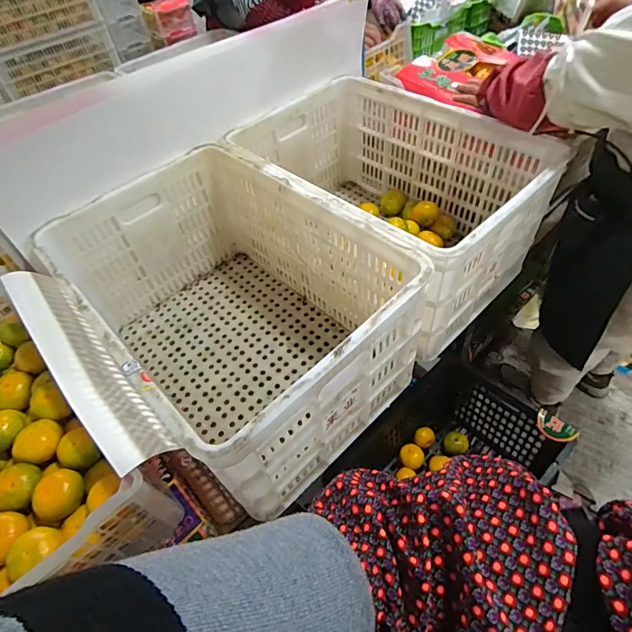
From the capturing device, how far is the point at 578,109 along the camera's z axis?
68.6 centimetres

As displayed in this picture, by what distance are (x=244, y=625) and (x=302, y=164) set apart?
1.119 meters

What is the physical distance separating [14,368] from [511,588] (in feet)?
2.842

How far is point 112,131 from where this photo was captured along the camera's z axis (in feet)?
2.697

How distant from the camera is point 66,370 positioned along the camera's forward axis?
0.647m

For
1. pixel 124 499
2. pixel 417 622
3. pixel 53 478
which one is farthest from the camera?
pixel 53 478

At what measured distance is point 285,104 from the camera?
99.7 cm

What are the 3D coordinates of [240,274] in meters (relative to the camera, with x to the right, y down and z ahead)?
(-0.198, -0.110, 1.082)

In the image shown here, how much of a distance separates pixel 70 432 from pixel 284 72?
868mm

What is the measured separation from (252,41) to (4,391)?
0.848m

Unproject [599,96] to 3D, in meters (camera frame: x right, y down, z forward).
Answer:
(0.453, -0.350, 0.659)

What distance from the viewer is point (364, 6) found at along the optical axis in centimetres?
97.8

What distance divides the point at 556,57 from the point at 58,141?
2.857 ft

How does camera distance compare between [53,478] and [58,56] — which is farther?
[58,56]

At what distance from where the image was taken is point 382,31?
1337 mm

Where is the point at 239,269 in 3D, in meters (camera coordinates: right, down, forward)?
(-0.203, -0.122, 1.093)

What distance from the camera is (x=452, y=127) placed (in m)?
0.950

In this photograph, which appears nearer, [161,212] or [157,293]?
[161,212]

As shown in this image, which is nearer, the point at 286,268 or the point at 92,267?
the point at 92,267

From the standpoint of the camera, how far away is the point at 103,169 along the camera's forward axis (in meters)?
0.853

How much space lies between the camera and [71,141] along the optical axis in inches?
30.33

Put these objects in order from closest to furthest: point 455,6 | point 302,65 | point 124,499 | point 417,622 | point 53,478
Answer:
point 417,622, point 124,499, point 53,478, point 302,65, point 455,6

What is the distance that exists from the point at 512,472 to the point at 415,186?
38.39 inches
